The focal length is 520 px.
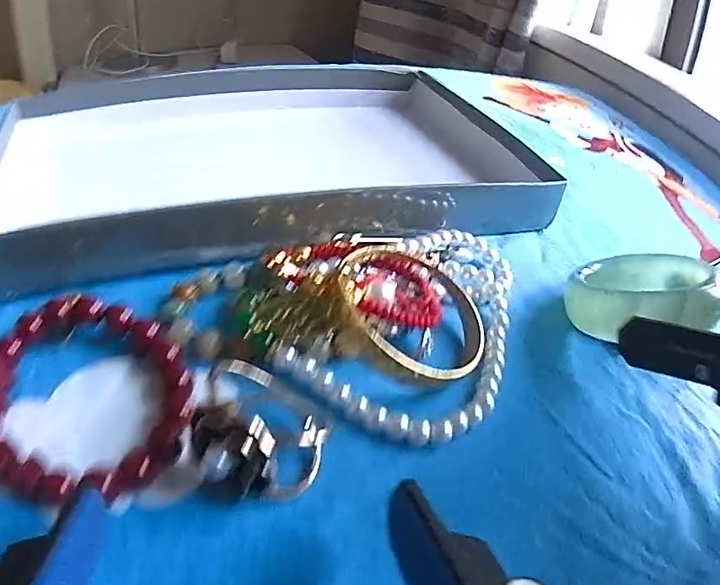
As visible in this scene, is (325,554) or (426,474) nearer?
(325,554)

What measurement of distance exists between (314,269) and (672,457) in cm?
16.4

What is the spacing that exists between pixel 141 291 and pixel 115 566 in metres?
0.108

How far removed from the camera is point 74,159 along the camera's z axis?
0.262m

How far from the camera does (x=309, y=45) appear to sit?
111.4 centimetres

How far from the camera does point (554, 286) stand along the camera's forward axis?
243 millimetres

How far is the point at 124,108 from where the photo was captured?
0.297 metres

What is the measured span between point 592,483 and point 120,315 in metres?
0.176

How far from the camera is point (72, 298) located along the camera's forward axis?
0.550ft

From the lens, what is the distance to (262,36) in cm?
105.2

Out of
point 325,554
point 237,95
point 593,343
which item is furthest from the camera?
point 237,95

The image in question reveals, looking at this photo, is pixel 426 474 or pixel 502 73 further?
pixel 502 73

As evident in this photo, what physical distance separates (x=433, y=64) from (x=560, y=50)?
26.3cm

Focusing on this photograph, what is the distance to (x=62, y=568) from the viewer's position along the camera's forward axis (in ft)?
0.230

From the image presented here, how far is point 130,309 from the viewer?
0.180 metres

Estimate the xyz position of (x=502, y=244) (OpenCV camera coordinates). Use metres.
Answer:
(0.074, -0.026, 0.261)

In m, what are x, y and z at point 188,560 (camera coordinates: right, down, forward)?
(-0.043, 0.070, 0.118)

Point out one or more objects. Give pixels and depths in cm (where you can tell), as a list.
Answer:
- red bead bracelet [47, 346]
- black flower brooch [228, 452]: 12.6 cm
- empty grey tray [249, 228]: 20.1 cm
- pearl necklace [418, 426]
- green jade bangle [646, 300]
- gold bangle [452, 363]
